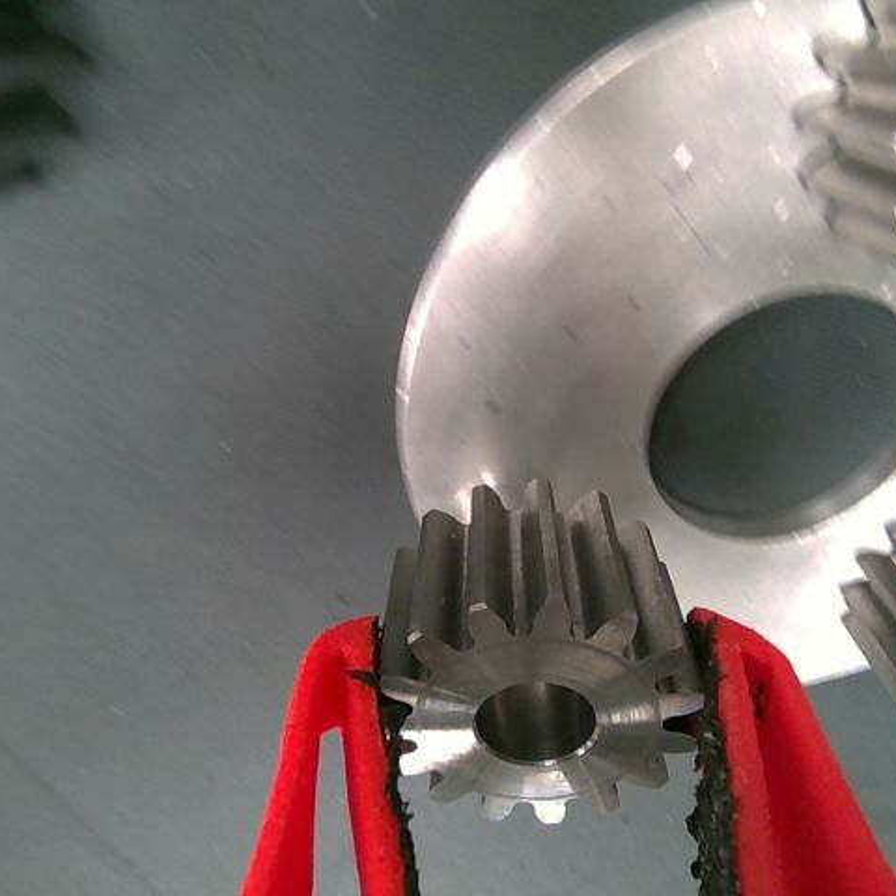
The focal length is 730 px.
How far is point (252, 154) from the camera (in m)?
0.111
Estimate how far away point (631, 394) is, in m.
0.126
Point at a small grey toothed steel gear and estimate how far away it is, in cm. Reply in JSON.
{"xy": [536, 654], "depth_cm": 8.2}
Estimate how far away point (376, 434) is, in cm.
13.7
